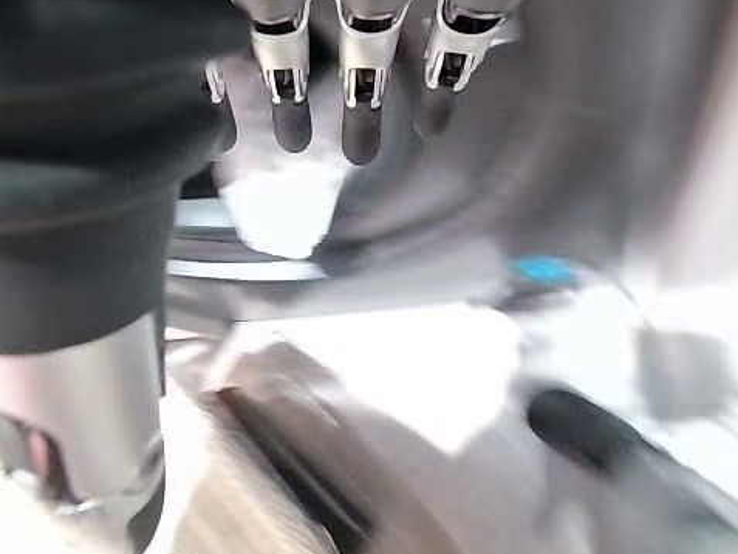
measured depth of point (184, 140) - 6.0 centimetres.
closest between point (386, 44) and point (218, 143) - Point (218, 143).
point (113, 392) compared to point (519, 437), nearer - Point (113, 392).
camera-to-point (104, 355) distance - 7.0 centimetres.
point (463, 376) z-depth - 62.6 centimetres.
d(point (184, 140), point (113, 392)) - 4.2 centimetres.
